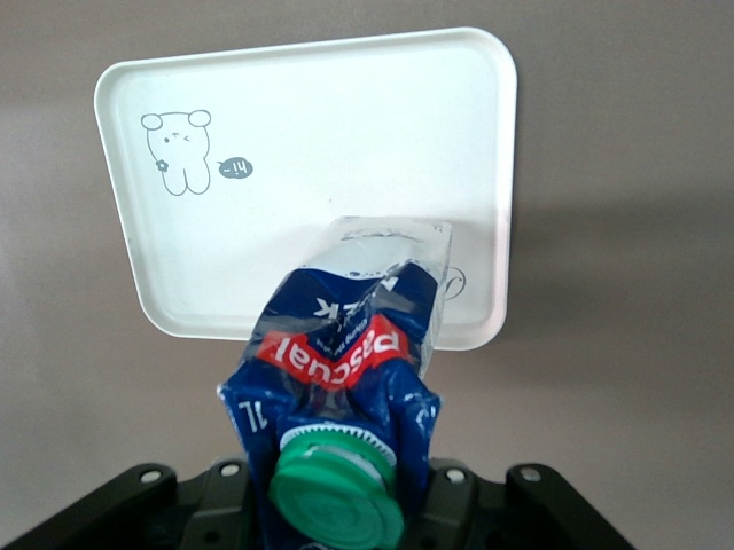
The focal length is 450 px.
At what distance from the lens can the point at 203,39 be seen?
316 mm

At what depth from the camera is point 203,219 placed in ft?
1.19

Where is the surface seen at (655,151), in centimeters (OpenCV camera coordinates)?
(18.3, -8.0, 28.1)

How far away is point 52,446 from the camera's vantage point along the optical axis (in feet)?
1.62

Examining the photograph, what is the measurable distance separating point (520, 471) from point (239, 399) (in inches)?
2.96

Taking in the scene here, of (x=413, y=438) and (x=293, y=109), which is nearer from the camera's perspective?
(x=413, y=438)

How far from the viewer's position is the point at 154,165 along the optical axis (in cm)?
35.4

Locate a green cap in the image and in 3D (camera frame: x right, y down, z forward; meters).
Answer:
(336, 494), at (-0.008, 0.053, 0.106)

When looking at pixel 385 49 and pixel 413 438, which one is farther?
pixel 385 49

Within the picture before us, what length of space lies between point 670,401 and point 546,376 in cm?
9.1

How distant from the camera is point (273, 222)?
35.0 cm

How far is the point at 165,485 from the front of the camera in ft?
0.36

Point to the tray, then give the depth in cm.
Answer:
[310, 149], 32.5 cm

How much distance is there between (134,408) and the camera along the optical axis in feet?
1.47

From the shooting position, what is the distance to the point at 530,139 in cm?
29.4

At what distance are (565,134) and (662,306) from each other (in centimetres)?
14.0

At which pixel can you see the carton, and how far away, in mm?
[350, 344], 137 mm

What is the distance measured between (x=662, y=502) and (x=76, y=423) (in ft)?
1.87

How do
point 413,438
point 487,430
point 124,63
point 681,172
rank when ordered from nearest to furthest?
1. point 413,438
2. point 681,172
3. point 124,63
4. point 487,430

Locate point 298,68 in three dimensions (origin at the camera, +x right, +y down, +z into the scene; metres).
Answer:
(-0.049, -0.145, 0.307)
